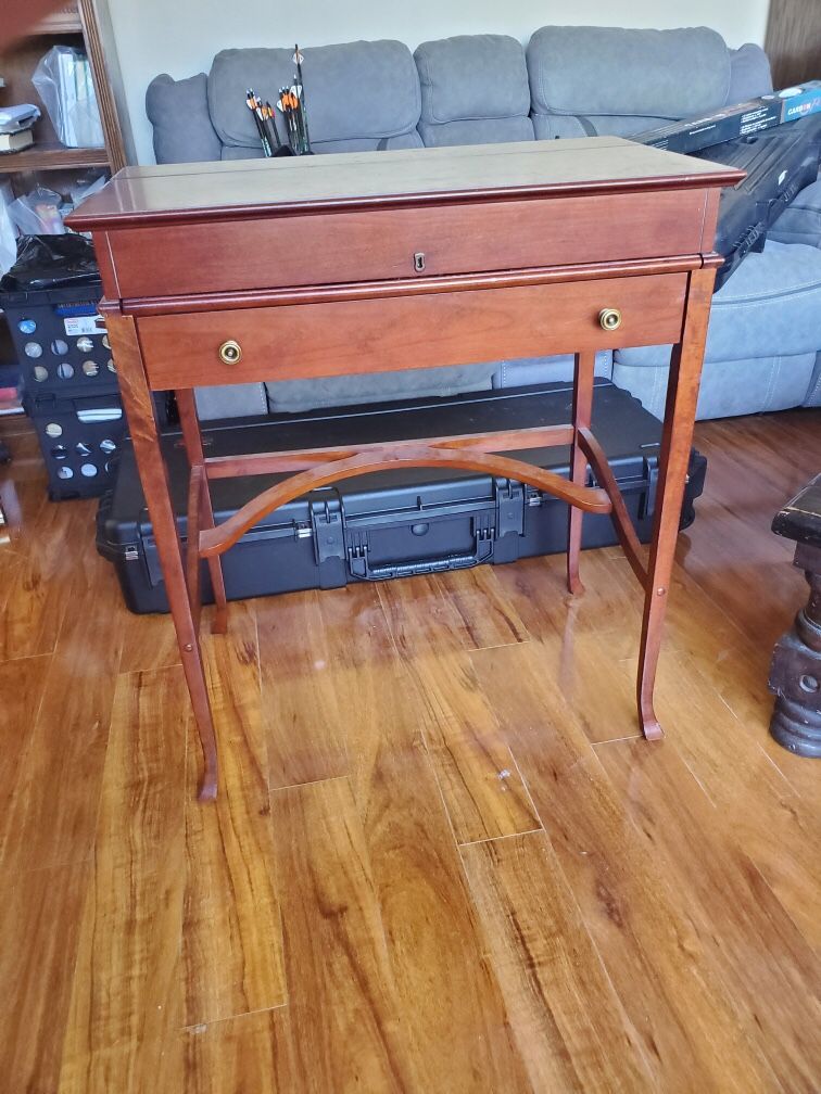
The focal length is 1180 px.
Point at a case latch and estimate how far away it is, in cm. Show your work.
Pixel: (327, 530)
Edges: (326, 499), (326, 561)
Size in the image = 561 - 499 = 62 px
Actual size: about 12.9 cm
Distance from the camera = focal length * actual size / size in the image = 1180 * 12.9 / 62 = 245.5 cm
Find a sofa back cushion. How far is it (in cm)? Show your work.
Pixel: (332, 93)
Edges: (209, 93), (418, 96)
Size in the image = sqrt((418 - 209)^2 + (96 - 93)^2) = 209 px
Actual size: about 55.4 cm
Distance from the camera = focal length * actual size / size in the image = 1180 * 55.4 / 209 = 312.8 cm
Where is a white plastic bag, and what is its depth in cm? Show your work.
Pixel: (70, 97)
Edges: (52, 46), (86, 147)
Size in the image = sqrt((86 - 52)^2 + (147 - 46)^2) = 107 px
Actual size: about 27.3 cm
Distance from the camera = focal length * actual size / size in the image = 1180 * 27.3 / 107 = 301.1 cm
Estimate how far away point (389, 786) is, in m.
2.064
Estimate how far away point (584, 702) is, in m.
2.213
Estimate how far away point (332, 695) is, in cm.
225.6
